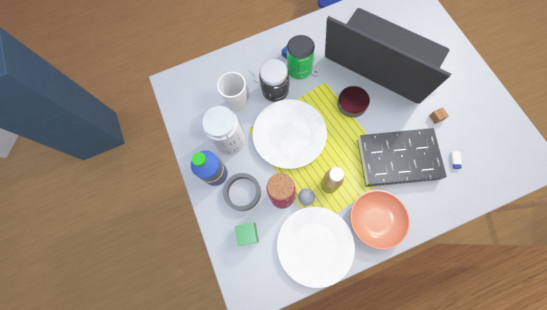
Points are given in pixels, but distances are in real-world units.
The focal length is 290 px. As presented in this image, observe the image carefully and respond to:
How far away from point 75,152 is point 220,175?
142.1 centimetres

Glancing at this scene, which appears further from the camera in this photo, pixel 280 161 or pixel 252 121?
pixel 252 121

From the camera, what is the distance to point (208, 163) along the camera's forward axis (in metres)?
0.658

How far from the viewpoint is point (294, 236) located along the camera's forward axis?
2.364 feet

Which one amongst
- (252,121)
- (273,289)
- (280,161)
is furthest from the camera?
(252,121)

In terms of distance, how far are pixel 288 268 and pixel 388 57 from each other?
0.558 metres

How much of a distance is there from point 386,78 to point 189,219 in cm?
133.2

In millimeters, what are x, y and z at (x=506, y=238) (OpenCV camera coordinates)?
(1264, 453, 1554)

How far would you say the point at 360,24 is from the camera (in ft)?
2.897

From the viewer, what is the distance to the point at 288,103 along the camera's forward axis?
2.673 feet

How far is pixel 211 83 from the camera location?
0.866m

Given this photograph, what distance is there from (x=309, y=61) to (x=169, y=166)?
1.284 meters

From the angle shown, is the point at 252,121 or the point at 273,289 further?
the point at 252,121

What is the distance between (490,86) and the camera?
814 mm

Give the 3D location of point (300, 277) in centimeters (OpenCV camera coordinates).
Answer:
(6.4, 29.2, 68.4)

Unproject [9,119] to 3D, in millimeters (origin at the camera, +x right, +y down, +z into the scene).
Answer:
(-1167, -158, 1266)

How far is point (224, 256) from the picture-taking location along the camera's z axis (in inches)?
28.38

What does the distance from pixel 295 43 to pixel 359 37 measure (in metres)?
0.168

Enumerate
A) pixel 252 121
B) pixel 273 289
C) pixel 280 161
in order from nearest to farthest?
pixel 273 289, pixel 280 161, pixel 252 121

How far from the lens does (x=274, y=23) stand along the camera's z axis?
203.9 centimetres

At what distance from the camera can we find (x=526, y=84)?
1.804 meters

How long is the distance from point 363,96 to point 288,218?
15.29 inches

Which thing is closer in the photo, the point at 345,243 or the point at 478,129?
the point at 345,243
